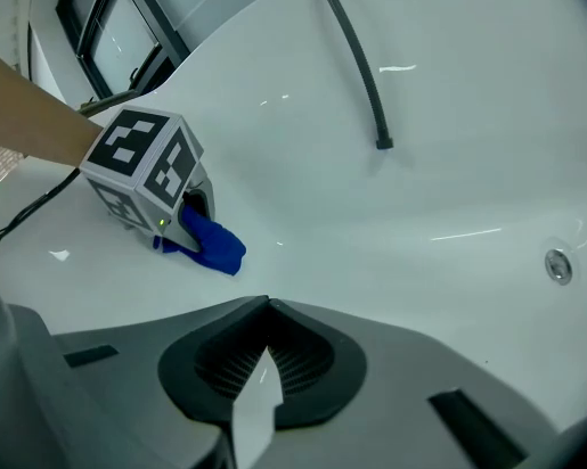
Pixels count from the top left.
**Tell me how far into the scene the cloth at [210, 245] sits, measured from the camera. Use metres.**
About 0.230 m.

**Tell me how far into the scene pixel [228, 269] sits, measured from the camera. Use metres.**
About 0.255 m.

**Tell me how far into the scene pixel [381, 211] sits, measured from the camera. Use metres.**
About 0.283 m.

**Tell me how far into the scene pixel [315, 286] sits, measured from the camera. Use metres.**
About 0.303 m.

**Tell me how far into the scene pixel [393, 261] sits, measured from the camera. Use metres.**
About 0.276 m.

